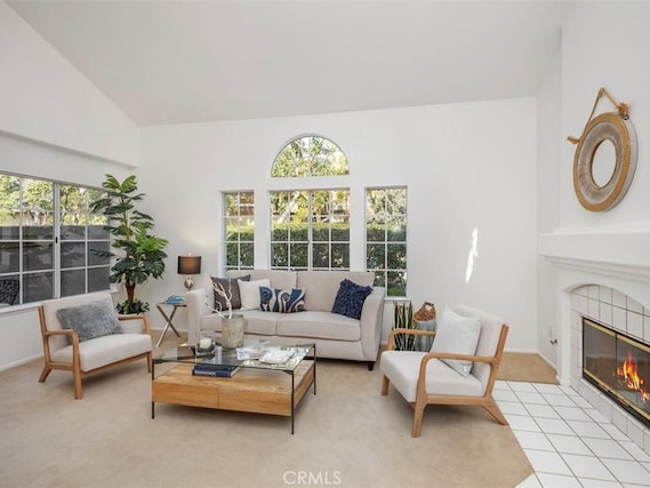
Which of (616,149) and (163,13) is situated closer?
(616,149)

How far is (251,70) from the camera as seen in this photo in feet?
13.5

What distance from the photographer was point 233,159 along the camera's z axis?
197 inches

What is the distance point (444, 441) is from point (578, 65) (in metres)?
3.25

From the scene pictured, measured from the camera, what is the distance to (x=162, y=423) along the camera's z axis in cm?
252

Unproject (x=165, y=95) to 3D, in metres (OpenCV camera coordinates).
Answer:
(-2.14, -1.99, 4.63)

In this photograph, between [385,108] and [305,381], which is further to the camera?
[385,108]

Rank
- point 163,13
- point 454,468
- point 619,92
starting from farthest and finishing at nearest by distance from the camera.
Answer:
1. point 163,13
2. point 619,92
3. point 454,468

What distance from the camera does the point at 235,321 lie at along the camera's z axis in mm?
2992

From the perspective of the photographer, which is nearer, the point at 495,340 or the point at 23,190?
the point at 495,340

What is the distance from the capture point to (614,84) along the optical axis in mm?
2378

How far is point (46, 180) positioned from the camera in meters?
4.28

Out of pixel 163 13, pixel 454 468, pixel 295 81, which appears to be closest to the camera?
pixel 454 468

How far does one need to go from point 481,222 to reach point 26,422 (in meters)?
4.70

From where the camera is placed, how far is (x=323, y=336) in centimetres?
366

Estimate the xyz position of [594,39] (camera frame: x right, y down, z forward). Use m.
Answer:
(2.15, -1.63, 2.59)

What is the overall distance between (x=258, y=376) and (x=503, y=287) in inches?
121

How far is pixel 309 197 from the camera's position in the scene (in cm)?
485

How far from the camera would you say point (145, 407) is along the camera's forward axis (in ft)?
9.10

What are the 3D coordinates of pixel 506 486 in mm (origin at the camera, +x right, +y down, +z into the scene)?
(995, 1325, 1801)

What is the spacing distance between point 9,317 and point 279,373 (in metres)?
3.24

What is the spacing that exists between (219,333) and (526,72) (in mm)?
4553

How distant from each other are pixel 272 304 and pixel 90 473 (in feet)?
7.59
